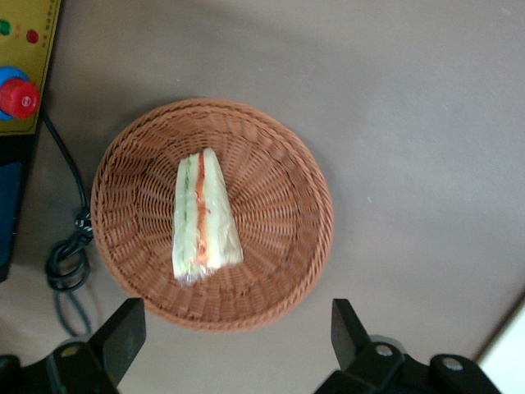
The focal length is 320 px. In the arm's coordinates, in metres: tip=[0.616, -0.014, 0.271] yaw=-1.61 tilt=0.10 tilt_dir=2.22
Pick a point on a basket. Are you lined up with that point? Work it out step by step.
Basket: pixel (280, 254)
Where the gripper would land: (268, 198)
Gap right in the image ≈ 0.015 m
Gap up in the image ≈ -0.076 m
Image right, in the arm's axes = (cos(yaw), sin(yaw)) = (cos(-1.61), sin(-1.61)) = (-0.039, -0.999)
Image up, in the arm's axes = (-sin(yaw), cos(yaw)) = (0.999, -0.039)
Move = gap right · image right + gap up · image up = 0.015 · (-0.039, -0.999) + (-0.076) · (0.999, -0.039) = (-0.077, -0.012) m
Target = tip + move = (0.616, -0.014) + (-0.077, -0.012) = (0.539, -0.026) m
Length of the move = √((-0.077)² + (-0.012)²) = 0.078 m
Lined up (within 0.02 m)? 0.078 ≥ 0.02, so no
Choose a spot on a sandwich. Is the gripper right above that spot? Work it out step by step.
Sandwich: pixel (204, 218)
Where the gripper would land: (268, 198)
Gap right in the image ≈ -0.062 m
Gap up in the image ≈ -0.004 m
Image right, in the arm's axes = (cos(yaw), sin(yaw)) = (cos(-1.61), sin(-1.61)) = (-0.039, -0.999)
Image up, in the arm's axes = (-sin(yaw), cos(yaw)) = (0.999, -0.039)
Move = gap right · image right + gap up · image up = -0.062 · (-0.039, -0.999) + (-0.004) · (0.999, -0.039) = (-0.002, 0.062) m
Target = tip + move = (0.616, -0.014) + (-0.002, 0.062) = (0.614, 0.048) m
Length of the move = √((-0.002)² + 0.062²) = 0.062 m
Lined up (within 0.02 m)? 0.062 ≥ 0.02, so no
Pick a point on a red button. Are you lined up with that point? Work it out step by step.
Red button: pixel (20, 97)
Where the gripper would land: (268, 198)
Gap right in the image ≈ -0.256 m
Gap up in the image ≈ 0.121 m
Image right, in the arm's axes = (cos(yaw), sin(yaw)) = (cos(-1.61), sin(-1.61)) = (-0.039, -0.999)
Image up, in the arm's axes = (-sin(yaw), cos(yaw)) = (0.999, -0.039)
Move = gap right · image right + gap up · image up = -0.256 · (-0.039, -0.999) + 0.121 · (0.999, -0.039) = (0.131, 0.251) m
Target = tip + move = (0.616, -0.014) + (0.131, 0.251) = (0.747, 0.237) m
Length of the move = √(0.131² + 0.251²) = 0.283 m
Lined up (within 0.02 m)? 0.283 ≥ 0.02, so no
